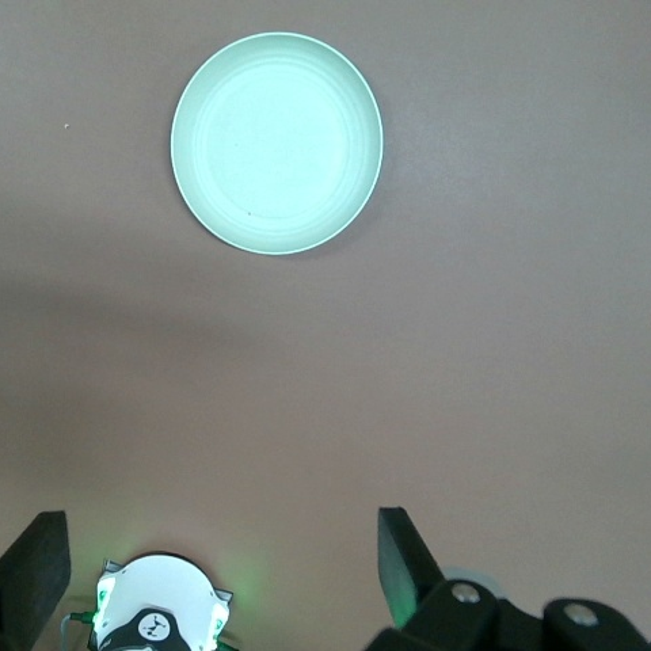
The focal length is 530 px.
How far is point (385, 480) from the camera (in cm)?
67.5
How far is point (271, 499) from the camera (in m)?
0.69
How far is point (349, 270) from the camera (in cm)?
60.8
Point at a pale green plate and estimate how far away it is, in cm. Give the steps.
Location: (277, 122)
Opposite edges: (276, 33), (276, 254)
Apparent size = 254 - 33 = 221 px
Physical size ≈ 22.9 cm
Distance = focal length * physical size / apparent size = 530 * 22.9 / 221 = 54.9 cm
